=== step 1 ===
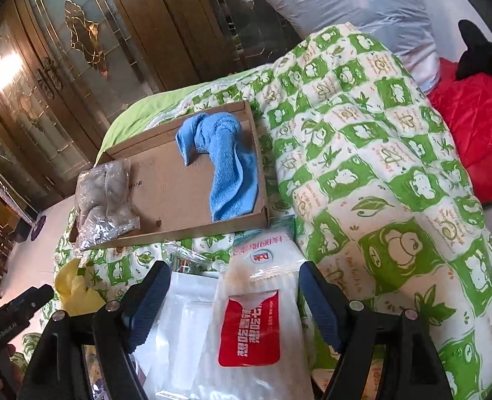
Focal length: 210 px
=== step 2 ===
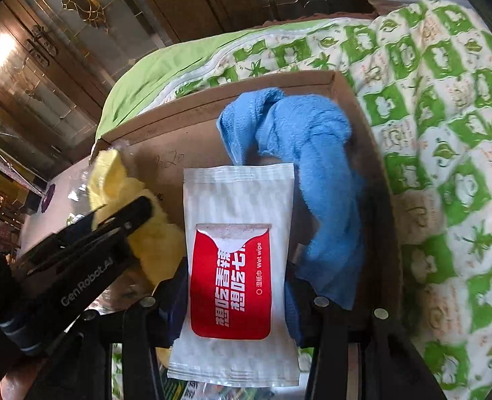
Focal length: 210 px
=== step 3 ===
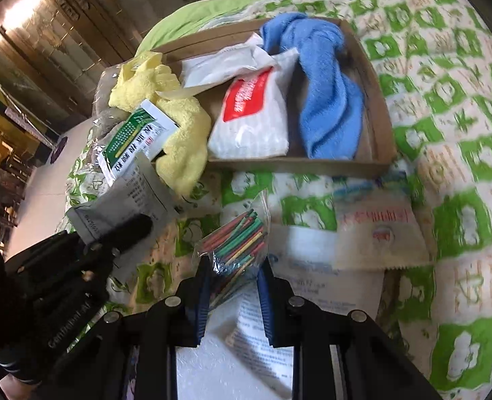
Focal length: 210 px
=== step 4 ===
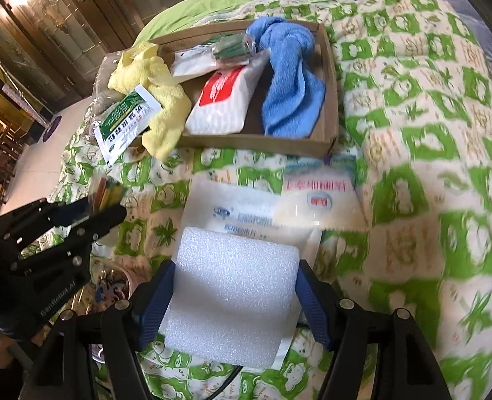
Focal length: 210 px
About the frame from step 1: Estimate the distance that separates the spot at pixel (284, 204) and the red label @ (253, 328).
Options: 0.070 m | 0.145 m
0.145 m
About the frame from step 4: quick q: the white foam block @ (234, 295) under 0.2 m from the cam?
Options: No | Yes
Yes
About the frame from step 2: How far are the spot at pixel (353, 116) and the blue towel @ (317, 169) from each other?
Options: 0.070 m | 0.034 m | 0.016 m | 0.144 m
0.070 m
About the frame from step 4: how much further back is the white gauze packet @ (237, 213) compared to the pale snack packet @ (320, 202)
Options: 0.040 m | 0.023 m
0.023 m
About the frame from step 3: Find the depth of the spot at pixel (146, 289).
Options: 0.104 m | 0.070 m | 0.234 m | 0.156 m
0.156 m
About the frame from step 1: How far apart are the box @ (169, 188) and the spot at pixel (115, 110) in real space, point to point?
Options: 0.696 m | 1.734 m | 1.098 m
1.098 m
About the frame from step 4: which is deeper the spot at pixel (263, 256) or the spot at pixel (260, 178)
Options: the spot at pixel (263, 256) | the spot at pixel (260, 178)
the spot at pixel (260, 178)
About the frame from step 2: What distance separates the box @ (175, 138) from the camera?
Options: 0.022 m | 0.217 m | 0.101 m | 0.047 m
0.217 m
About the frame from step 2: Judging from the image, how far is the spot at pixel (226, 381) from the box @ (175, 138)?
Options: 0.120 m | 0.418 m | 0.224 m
0.224 m
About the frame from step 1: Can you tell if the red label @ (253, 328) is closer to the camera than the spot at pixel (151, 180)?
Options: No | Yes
Yes
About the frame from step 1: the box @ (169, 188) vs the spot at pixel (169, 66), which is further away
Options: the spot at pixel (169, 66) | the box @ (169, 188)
the spot at pixel (169, 66)
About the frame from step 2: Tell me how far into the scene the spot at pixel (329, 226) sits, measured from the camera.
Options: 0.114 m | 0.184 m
0.114 m
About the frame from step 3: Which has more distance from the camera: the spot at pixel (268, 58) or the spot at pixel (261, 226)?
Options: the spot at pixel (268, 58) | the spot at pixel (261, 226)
the spot at pixel (268, 58)
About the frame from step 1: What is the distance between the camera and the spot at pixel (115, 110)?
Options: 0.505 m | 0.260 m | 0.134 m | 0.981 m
0.981 m
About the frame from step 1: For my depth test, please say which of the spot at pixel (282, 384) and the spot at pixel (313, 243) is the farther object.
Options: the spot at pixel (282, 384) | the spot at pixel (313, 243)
the spot at pixel (313, 243)
